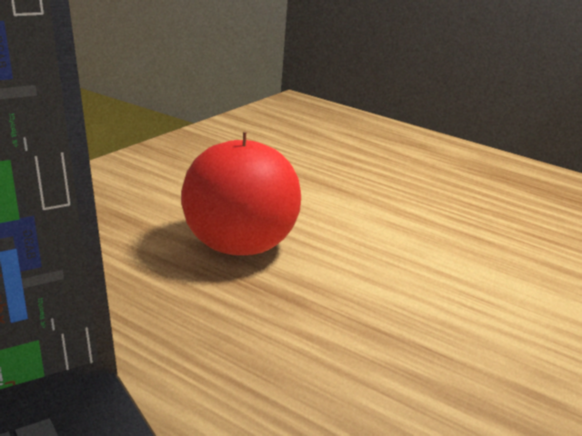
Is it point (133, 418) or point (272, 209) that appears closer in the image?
point (133, 418)

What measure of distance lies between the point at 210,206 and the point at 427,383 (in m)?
0.178

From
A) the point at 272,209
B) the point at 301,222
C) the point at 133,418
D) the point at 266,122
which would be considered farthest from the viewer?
the point at 266,122

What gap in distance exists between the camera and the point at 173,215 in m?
0.581

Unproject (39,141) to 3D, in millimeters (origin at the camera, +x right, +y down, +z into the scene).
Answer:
(-117, -36, 351)

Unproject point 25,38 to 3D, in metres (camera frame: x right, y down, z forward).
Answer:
(-0.120, -0.081, 0.340)

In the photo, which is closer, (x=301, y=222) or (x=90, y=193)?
(x=90, y=193)

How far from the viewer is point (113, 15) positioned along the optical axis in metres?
3.090

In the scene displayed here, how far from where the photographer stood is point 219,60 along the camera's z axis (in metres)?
2.876

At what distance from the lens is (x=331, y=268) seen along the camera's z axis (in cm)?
52.8

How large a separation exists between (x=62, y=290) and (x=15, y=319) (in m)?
0.026

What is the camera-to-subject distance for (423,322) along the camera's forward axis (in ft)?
1.564

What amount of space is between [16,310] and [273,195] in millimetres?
190

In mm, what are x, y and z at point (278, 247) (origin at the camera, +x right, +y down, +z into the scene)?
(-9, 22, 549)

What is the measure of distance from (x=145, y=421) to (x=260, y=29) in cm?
249.0

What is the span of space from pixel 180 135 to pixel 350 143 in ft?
0.552

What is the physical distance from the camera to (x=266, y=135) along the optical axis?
2.463 ft

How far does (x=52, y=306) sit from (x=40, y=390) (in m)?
0.043

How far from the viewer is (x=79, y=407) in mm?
367

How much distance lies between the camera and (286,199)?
503 millimetres

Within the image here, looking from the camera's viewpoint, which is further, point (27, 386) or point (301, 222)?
point (301, 222)

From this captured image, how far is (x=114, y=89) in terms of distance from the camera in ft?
10.617

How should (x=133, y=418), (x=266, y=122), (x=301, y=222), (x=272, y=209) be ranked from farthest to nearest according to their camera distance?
(x=266, y=122) → (x=301, y=222) → (x=272, y=209) → (x=133, y=418)
